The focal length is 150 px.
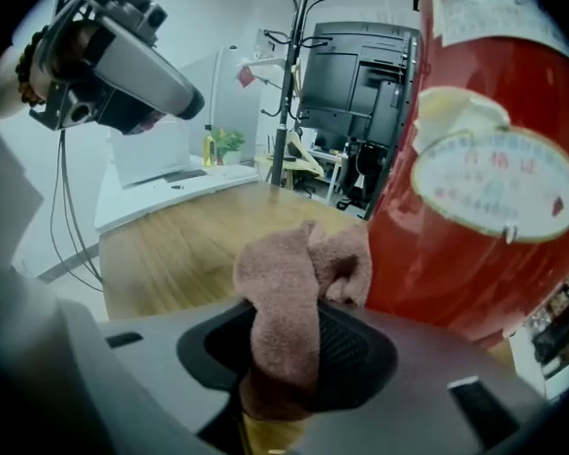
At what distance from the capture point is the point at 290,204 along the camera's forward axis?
0.480 meters

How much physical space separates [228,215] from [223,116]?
0.915m

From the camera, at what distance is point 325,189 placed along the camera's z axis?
2.877 m

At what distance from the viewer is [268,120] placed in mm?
1630

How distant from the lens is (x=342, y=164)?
5.808ft

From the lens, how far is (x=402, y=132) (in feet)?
1.301

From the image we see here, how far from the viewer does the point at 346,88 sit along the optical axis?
0.519 m

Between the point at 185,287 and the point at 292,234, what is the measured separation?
20.1 centimetres

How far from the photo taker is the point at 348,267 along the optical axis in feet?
0.329

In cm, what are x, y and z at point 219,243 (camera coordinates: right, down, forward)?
(-13.4, 3.3, 29.1)

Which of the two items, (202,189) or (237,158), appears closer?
(202,189)

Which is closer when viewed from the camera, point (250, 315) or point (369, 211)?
point (250, 315)

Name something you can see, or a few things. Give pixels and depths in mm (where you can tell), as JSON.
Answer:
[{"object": "oval paper label", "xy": [496, 182]}, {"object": "cloth", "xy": [285, 305], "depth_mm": 86}]

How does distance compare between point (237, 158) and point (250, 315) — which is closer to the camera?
point (250, 315)

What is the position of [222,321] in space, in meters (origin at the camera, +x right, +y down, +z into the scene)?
(-0.030, 0.047, 0.064)

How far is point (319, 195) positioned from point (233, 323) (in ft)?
8.916

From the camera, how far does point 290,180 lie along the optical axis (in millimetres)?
1356

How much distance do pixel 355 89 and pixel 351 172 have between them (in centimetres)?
126.5
